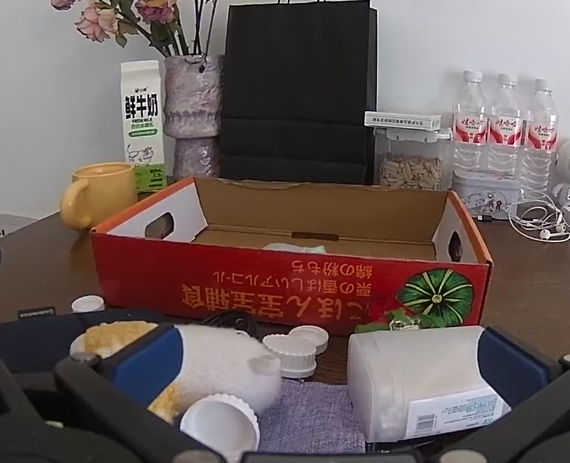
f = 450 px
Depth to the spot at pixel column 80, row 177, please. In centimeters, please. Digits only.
57.9
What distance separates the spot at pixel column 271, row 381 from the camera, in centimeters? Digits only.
24.0
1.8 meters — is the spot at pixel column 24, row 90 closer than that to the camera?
Yes
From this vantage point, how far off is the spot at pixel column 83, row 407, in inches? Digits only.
2.9
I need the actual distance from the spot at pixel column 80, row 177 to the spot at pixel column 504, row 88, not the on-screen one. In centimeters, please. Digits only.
67.6
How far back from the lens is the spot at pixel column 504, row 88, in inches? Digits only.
26.5
